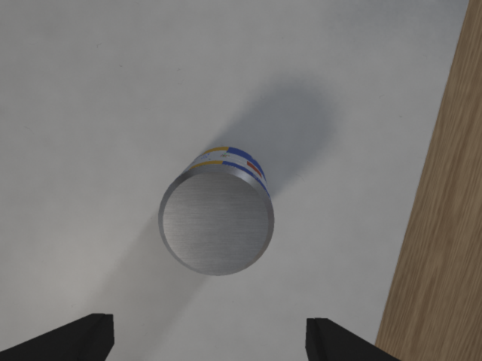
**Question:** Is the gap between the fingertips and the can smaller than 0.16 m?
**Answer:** yes

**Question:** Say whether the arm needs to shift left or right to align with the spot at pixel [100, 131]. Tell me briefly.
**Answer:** Left, as far as I can tell.

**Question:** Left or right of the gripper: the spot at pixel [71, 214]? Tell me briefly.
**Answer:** Hmm, left.

